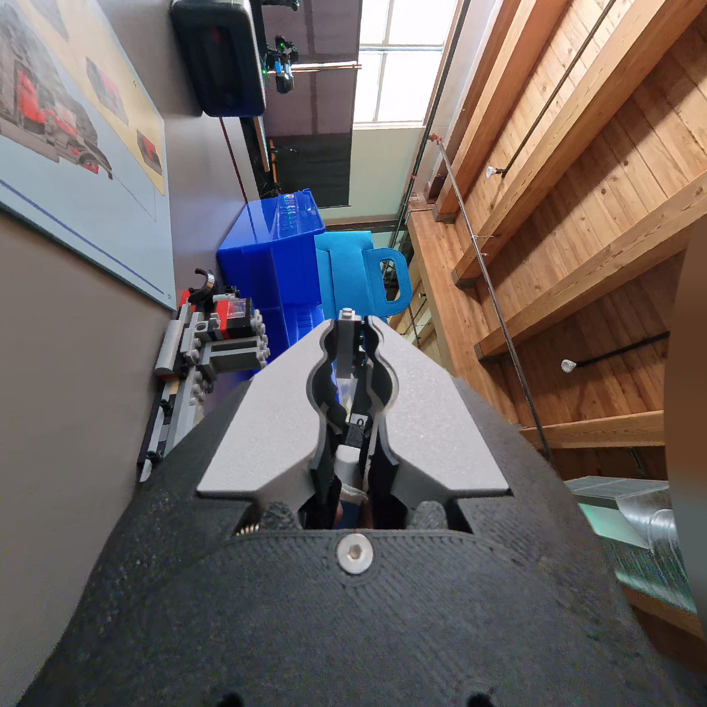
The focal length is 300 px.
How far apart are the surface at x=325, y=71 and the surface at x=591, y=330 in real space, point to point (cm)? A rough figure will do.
around 379 centimetres
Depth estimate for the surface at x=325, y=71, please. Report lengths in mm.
around 3173 millimetres
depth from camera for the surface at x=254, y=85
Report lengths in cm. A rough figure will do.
around 28 centimetres
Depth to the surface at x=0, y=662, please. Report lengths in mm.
around 67 millimetres
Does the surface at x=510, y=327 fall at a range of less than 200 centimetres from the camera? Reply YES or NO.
NO
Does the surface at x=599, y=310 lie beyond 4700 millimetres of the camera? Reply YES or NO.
NO
